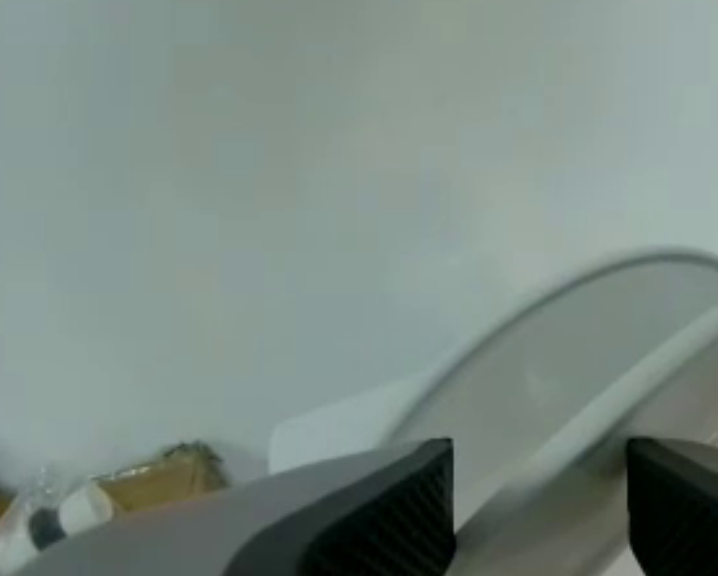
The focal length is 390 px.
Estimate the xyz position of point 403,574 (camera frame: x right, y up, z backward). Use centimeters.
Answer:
(0.4, -5.9, -7.5)

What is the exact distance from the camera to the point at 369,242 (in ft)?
1.126

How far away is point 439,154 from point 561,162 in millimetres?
129

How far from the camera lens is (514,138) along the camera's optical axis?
0.325m

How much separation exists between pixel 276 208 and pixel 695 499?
0.319 m

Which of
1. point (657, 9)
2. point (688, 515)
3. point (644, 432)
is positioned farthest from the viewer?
point (657, 9)

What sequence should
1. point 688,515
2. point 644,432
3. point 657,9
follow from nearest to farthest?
1. point 688,515
2. point 644,432
3. point 657,9

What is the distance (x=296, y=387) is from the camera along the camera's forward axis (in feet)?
1.252

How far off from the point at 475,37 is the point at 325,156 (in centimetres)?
16.3

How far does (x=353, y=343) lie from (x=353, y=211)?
0.393ft

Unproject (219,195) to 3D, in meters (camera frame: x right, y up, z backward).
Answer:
(-0.109, 0.067, -0.317)

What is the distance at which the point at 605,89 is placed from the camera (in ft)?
1.026

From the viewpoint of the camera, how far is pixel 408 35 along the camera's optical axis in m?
0.286

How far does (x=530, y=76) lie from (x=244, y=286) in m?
0.308

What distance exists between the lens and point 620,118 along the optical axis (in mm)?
326

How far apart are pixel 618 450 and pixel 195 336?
1.105ft

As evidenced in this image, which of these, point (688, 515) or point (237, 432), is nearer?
point (688, 515)

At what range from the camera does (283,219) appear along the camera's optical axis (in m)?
0.329

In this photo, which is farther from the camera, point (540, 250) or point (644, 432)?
point (540, 250)

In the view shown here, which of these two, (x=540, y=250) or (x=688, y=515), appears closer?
(x=688, y=515)

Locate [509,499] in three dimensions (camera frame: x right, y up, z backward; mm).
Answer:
(32, -52, -85)

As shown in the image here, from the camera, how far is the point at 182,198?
314mm

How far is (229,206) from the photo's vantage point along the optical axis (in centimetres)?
32.0
